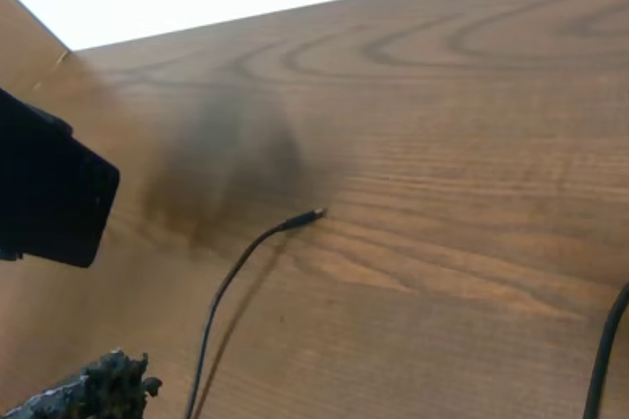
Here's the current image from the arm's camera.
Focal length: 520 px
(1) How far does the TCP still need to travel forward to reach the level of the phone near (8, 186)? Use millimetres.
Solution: 173 mm forward.
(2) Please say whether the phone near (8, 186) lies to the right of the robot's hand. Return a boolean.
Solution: False
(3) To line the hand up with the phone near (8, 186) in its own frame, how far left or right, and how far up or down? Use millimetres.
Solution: 196 mm left; 35 mm down.
